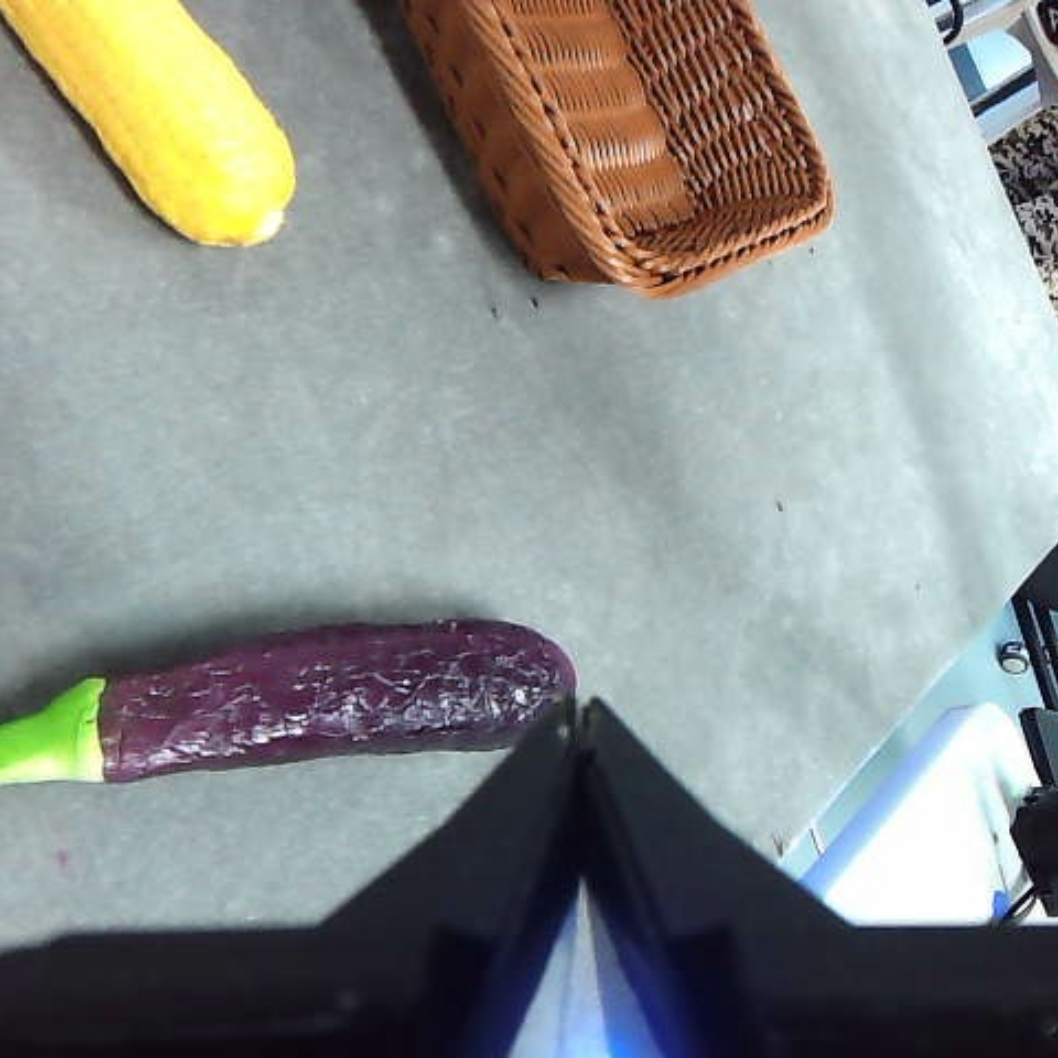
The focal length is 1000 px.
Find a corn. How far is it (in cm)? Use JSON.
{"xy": [168, 113], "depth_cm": 27.6}
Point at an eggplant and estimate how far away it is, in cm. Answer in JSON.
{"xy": [331, 697], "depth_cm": 26.1}
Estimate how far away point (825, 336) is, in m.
0.574
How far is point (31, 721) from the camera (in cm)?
23.1
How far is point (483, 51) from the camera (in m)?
0.351
